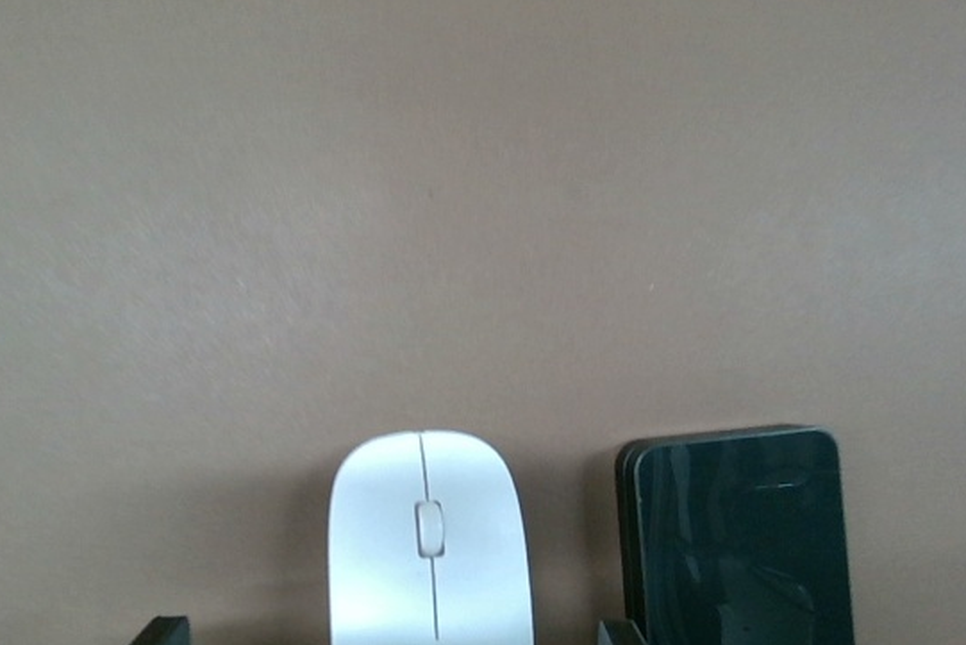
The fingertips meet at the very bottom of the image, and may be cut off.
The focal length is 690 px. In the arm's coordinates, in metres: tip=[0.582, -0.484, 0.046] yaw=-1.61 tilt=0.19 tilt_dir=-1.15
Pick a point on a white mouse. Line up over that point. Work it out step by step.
White mouse: at (431, 611)
Going straight down, the gripper lands at: (383, 590)
Error right in the image ≈ 0.013 m
Error up in the image ≈ -0.006 m
Image right, in the arm's axes = (cos(yaw), sin(yaw)) = (cos(-1.61), sin(-1.61)) = (-0.039, -0.999)
Image up, in the arm's axes = (-sin(yaw), cos(yaw)) = (0.999, -0.039)
Move = error right × image right + error up × image up = 0.013 × (-0.039, -0.999) + (-0.006) × (0.999, -0.039) = (-0.007, -0.013) m
Target = tip + move = (0.582, -0.484) + (-0.007, -0.013) = (0.575, -0.497) m
Distance to move = √((-0.007)² + (-0.013)²) = 0.015 m
Lined up before the move (within 0.02 m)? 0.015 < 0.02, so yes
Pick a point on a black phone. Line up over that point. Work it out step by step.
Black phone: at (738, 554)
Going straight down, the gripper lands at: (383, 590)
Error right in the image ≈ 0.113 m
Error up in the image ≈ 0.002 m
Image right, in the arm's axes = (cos(yaw), sin(yaw)) = (cos(-1.61), sin(-1.61)) = (-0.039, -0.999)
Image up, in the arm's axes = (-sin(yaw), cos(yaw)) = (0.999, -0.039)
Move = error right × image right + error up × image up = 0.113 × (-0.039, -0.999) + 0.002 × (0.999, -0.039) = (-0.002, -0.113) m
Target = tip + move = (0.582, -0.484) + (-0.002, -0.113) = (0.580, -0.597) m
Distance to move = √((-0.002)² + (-0.113)²) = 0.113 m
Lined up before the move (within 0.02 m)? 0.113 ≥ 0.02, so no
